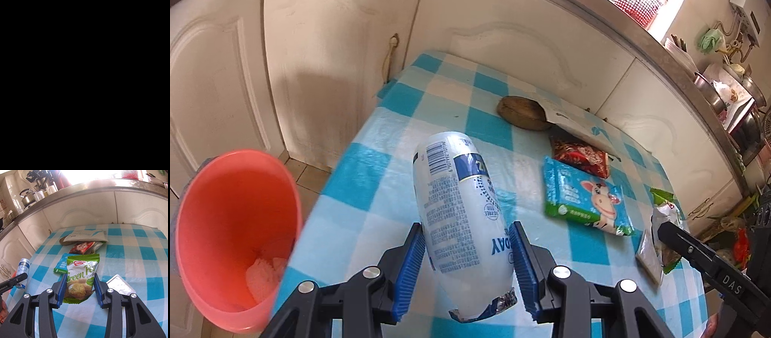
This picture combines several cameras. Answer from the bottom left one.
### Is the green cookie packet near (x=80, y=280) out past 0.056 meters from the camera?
Yes

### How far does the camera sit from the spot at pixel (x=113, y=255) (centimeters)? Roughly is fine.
22 centimeters

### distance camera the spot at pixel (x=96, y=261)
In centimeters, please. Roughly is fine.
12 centimeters

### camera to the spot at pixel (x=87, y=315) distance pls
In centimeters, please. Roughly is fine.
12 centimeters

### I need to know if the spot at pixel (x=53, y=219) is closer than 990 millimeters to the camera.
Yes

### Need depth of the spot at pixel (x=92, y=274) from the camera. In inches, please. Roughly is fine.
4 inches

